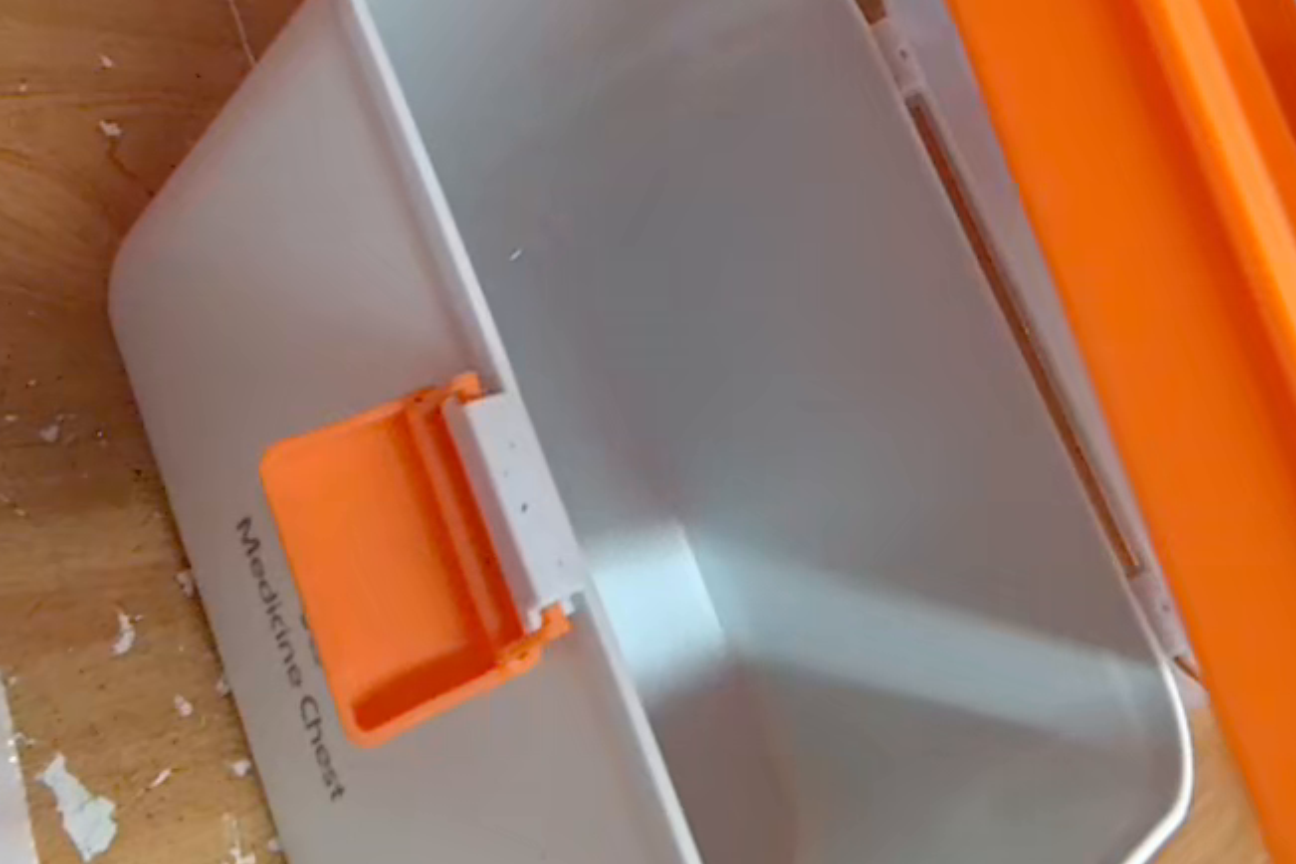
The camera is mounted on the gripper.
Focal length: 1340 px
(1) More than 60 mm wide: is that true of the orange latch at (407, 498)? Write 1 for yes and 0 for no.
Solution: 0
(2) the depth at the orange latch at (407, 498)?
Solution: 212 mm.
